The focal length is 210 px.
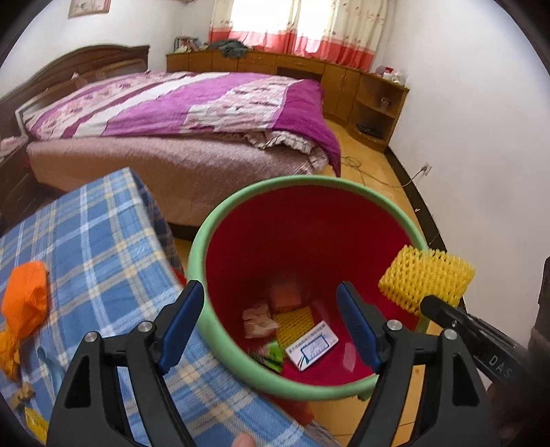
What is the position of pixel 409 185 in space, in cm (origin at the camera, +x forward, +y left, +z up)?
(143.0, -110.6, 33.7)

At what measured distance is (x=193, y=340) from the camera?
0.141 meters

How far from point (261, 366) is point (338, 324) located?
280 mm

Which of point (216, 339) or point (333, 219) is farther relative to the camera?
point (333, 219)

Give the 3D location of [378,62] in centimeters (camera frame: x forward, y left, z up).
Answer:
(199.6, -149.5, 232.4)

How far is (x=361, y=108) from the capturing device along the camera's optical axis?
2.043 meters

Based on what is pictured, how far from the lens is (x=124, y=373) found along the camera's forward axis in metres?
0.104

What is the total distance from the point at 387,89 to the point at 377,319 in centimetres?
258.7

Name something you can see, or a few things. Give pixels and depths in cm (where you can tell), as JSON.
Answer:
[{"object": "orange net", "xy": [24, 303]}, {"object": "card", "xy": [312, 350], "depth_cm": 31.5}, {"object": "yellow foam net", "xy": [426, 279]}, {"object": "plaid cloth", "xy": [103, 241], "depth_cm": 18.7}, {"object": "bin", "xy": [196, 261], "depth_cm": 15.6}]

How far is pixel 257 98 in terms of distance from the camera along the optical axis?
0.824 m

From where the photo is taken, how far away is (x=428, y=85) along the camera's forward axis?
1.093m

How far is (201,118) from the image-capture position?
0.570 metres

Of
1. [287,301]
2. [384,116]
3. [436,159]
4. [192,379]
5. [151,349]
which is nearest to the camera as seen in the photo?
[151,349]

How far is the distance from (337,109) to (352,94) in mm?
297

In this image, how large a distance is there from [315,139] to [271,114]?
0.152 metres

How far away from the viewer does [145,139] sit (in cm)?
57.8

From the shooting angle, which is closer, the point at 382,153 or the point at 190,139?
the point at 190,139

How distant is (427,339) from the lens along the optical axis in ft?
0.201
